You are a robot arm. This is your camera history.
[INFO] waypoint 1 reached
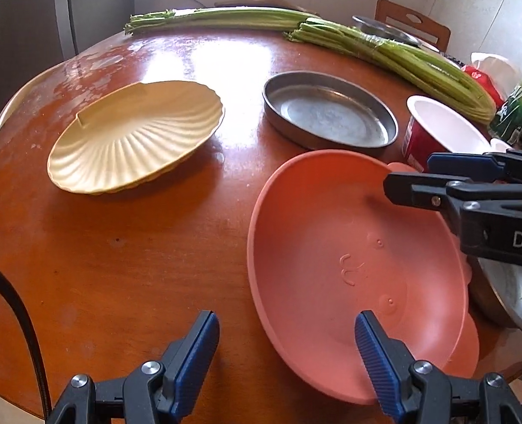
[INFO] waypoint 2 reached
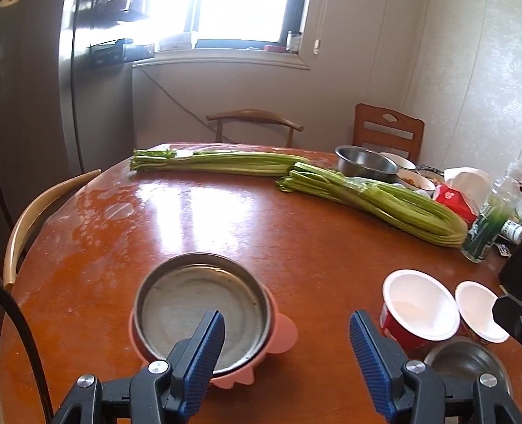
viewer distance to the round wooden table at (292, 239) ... 42 centimeters
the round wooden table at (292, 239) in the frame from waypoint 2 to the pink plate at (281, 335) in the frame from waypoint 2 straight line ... 20 centimeters
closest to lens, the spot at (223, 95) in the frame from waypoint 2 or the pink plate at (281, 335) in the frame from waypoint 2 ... the pink plate at (281, 335) in the frame from waypoint 2
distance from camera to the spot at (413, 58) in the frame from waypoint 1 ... 35 centimeters
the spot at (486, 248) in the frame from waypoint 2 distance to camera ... 38 centimeters
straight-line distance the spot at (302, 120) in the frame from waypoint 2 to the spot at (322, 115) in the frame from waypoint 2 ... 12 centimeters
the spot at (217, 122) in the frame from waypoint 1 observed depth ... 19 centimeters
